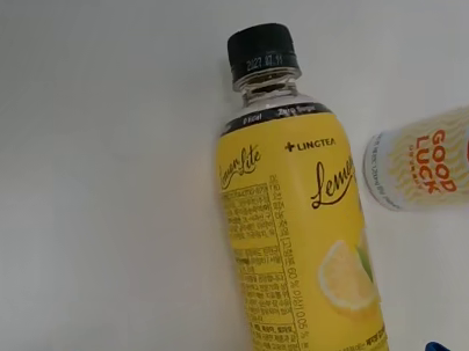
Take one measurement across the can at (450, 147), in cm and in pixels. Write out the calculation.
Real size: about 4.8 cm
Opposite edges: (448, 112), (455, 204)
Size in the image = sqrt((455 - 448)^2 + (204 - 112)^2) = 92 px
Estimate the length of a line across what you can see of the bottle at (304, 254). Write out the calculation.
Real size: about 6.1 cm
Opposite edges: (234, 268), (365, 243)
Size in the image = sqrt((365 - 234)^2 + (268 - 243)^2) = 133 px
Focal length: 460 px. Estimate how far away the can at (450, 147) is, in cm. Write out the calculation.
Distance = focal length * real size / size in the image = 460 * 4.8 / 92 = 24.0 cm
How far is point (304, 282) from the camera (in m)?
0.189
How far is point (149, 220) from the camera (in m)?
0.218
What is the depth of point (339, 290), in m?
0.190
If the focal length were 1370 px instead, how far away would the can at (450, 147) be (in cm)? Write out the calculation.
Distance = focal length * real size / size in the image = 1370 * 4.8 / 92 = 71.5 cm
